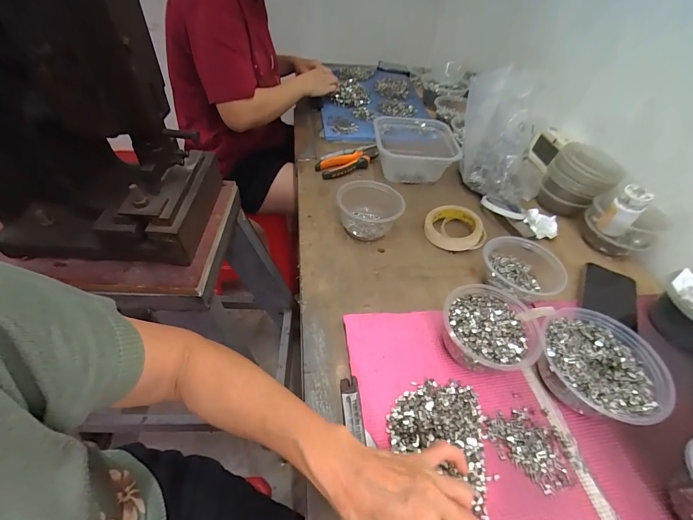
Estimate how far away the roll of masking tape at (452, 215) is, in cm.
58.9
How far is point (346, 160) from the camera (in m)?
0.704
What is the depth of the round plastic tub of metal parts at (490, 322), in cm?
41.4
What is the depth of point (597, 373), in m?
0.366
